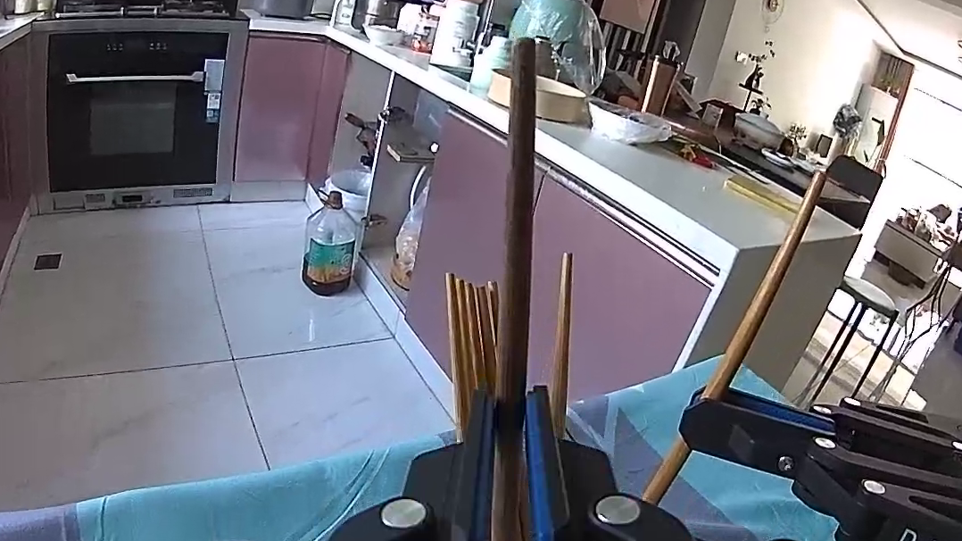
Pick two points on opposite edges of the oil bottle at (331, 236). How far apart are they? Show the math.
Real size ≈ 34.3 cm
Edges: (322, 295), (339, 192)
Apparent size = √((339 - 322)² + (295 - 192)²) = 104 px
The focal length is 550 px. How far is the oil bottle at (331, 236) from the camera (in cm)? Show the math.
Depth = focal length × real size / apparent size = 550 × 34.3 / 104 = 181.4 cm
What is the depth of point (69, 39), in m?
1.407
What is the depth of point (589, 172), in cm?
90.6
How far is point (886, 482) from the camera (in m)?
0.125
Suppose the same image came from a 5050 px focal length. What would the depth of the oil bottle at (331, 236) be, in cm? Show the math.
Depth = focal length × real size / apparent size = 5050 × 34.3 / 104 = 1665.5 cm
